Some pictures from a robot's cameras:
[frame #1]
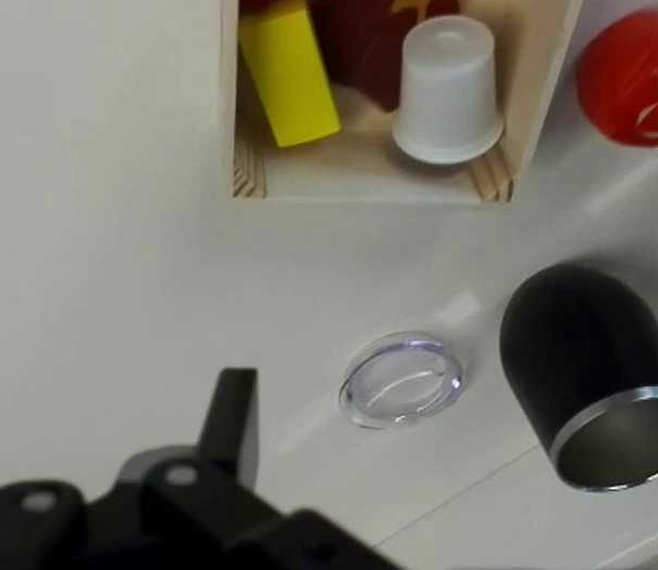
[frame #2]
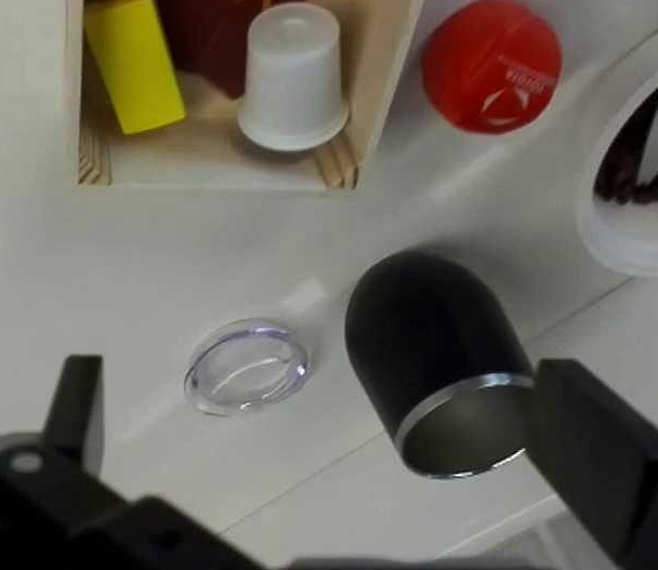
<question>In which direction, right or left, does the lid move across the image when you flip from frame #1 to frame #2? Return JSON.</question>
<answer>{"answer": "left"}</answer>
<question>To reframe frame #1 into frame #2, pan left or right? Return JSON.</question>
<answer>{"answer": "right"}</answer>
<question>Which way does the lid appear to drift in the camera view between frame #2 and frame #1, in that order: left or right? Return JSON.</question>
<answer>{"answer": "right"}</answer>
